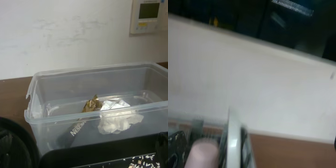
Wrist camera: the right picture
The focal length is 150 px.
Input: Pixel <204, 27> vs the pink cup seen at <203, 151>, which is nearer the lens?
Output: pink cup seen at <203, 151>
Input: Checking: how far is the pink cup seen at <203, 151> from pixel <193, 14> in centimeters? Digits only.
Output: 51.6
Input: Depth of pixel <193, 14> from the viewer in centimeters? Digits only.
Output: 60.1
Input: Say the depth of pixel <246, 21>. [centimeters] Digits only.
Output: 63.1
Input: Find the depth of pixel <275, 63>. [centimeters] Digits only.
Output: 63.7
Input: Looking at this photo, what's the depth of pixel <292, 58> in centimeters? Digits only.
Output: 64.2
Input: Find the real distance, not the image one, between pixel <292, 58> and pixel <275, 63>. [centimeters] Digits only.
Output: 7.8
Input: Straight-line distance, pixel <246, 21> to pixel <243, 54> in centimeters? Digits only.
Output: 14.4
